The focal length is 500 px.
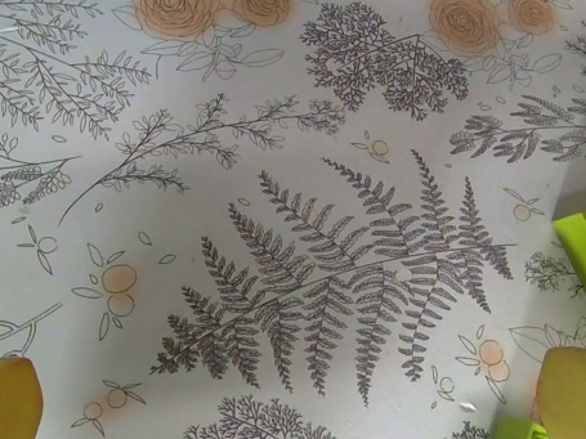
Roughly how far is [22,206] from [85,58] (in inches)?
2.74

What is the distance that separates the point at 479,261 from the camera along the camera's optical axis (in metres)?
0.225

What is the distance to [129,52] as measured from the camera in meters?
0.217

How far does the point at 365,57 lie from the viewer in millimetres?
240

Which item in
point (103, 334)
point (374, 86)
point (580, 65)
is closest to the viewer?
point (103, 334)

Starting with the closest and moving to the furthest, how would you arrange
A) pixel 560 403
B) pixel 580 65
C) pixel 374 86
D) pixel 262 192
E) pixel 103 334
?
pixel 560 403, pixel 103 334, pixel 262 192, pixel 374 86, pixel 580 65

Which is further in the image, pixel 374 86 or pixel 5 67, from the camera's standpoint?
pixel 374 86

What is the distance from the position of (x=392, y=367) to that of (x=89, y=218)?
0.135m

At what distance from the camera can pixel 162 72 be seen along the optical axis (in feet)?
0.713

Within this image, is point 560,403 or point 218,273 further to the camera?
point 218,273

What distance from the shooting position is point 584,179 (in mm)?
248

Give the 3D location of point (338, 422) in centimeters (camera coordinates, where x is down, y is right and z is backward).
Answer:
(7.8, 1.7, -19.6)

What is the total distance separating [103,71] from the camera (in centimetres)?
21.2

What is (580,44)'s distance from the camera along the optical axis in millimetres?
270

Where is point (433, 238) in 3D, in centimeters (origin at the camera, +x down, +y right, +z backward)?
(0.8, 6.2, -22.4)

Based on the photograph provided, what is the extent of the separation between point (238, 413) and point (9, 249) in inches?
4.20

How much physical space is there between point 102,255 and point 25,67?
0.290 ft

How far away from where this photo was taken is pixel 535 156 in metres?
0.246

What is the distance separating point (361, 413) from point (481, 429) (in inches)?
1.99

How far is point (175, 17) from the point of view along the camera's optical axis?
22.5cm

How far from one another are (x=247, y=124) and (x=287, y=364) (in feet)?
0.336

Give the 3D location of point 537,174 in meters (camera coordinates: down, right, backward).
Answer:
(-0.022, 0.118, -0.243)

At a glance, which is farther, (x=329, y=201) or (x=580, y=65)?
(x=580, y=65)
